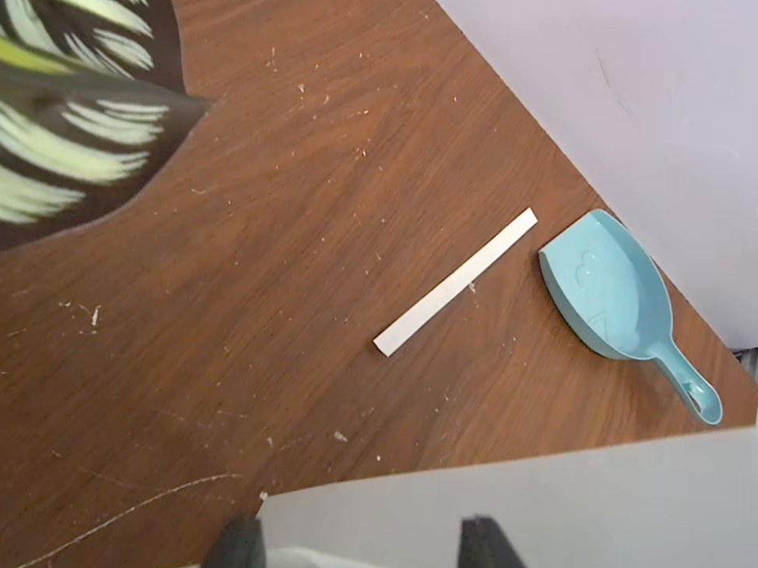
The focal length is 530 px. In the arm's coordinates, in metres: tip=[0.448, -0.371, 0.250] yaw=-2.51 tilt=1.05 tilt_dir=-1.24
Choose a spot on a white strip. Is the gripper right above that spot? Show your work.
White strip: pixel (495, 249)
Going straight down, the gripper lands at: (160, 542)
Offset right in the image ≈ 0.244 m
Offset up in the image ≈ 0.211 m
Image right, in the arm's axes = (cos(yaw), sin(yaw)) = (cos(-2.51), sin(-2.51)) = (-0.807, -0.590)
Image up, in the arm's axes = (-sin(yaw), cos(yaw)) = (0.590, -0.807)
Move = offset right × image right + offset up × image up = 0.244 × (-0.807, -0.590) + 0.211 × (0.590, -0.807) = (-0.072, -0.314) m
Goal = tip + move = (0.448, -0.371) + (-0.072, -0.314) = (0.376, -0.685) m
Length of the move = √((-0.072)² + (-0.314)²) = 0.322 m
Lined up (within 0.02 m)? 0.322 ≥ 0.02, so no
